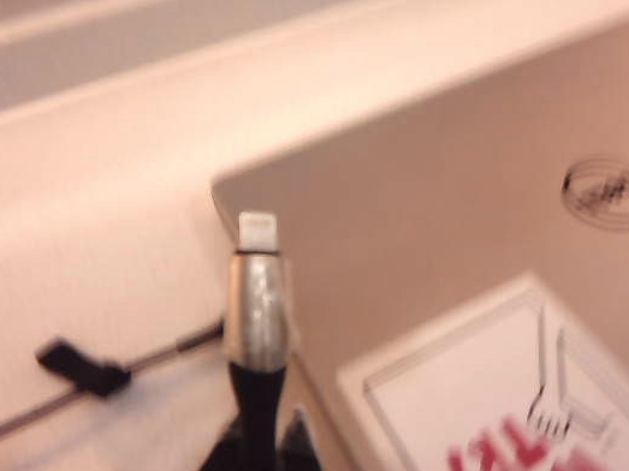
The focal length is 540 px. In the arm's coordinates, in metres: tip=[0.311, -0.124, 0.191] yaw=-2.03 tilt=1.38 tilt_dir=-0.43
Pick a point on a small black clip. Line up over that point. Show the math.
Small black clip: pixel (82, 369)
Going straight down, the gripper lands: below the image
Offset right in the image ≈ -0.104 m
Offset up in the image ≈ 0.085 m
Image right, in the arm's axes = (cos(yaw), sin(yaw)) = (cos(-2.03), sin(-2.03)) = (-0.443, -0.896)
Image up, in the arm's axes = (-sin(yaw), cos(yaw)) = (0.896, -0.443)
Move = offset right × image right + offset up × image up = -0.104 × (-0.443, -0.896) + 0.085 × (0.896, -0.443) = (0.122, 0.056) m
Target = tip + move = (0.311, -0.124) + (0.122, 0.056) = (0.433, -0.068) m
Distance to move = √(0.122² + 0.056²) = 0.134 m
Lined up before the move (within 0.02 m)? 0.134 ≥ 0.02, so no
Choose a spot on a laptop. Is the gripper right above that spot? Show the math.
Laptop: pixel (467, 245)
Going straight down, the gripper lands: below the image
Offset right in the image ≈ 0.063 m
Offset up in the image ≈ 0.127 m
Image right, in the arm's axes = (cos(yaw), sin(yaw)) = (cos(-2.03), sin(-2.03)) = (-0.443, -0.896)
Image up, in the arm's axes = (-sin(yaw), cos(yaw)) = (0.896, -0.443)
Move = offset right × image right + offset up × image up = 0.063 × (-0.443, -0.896) + 0.127 × (0.896, -0.443) = (0.086, -0.113) m
Target = tip + move = (0.311, -0.124) + (0.086, -0.113) = (0.397, -0.237) m
Distance to move = √(0.086² + (-0.113)²) = 0.142 m
Lined up (within 0.02 m)? 0.142 ≥ 0.02, so no
